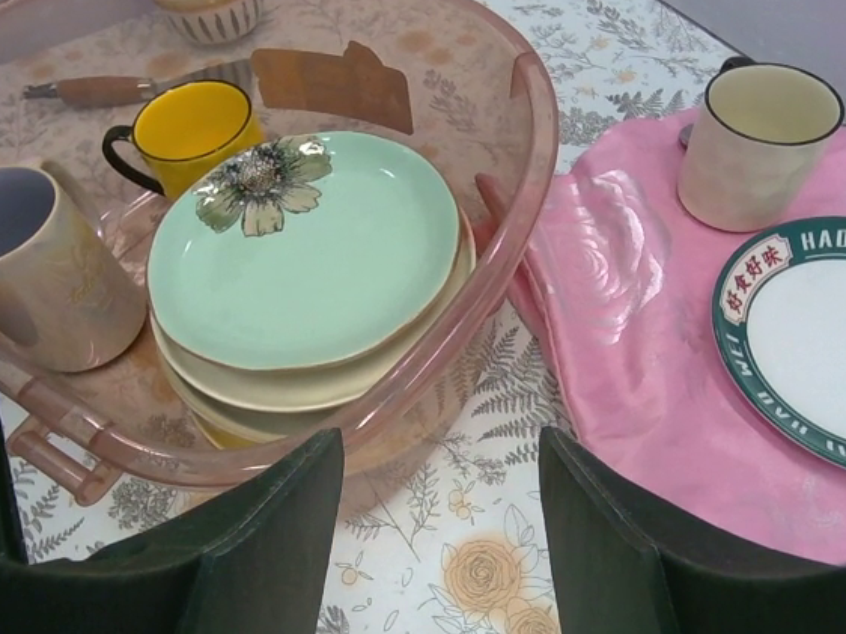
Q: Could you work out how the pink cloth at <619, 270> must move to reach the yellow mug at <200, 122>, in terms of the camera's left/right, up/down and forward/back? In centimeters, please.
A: left 30.8, up 11.4, forward 1.7
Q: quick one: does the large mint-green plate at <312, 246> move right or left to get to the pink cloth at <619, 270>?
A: right
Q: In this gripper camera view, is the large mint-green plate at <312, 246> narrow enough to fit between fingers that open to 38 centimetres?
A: yep
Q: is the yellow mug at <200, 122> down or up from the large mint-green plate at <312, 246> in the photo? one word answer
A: up
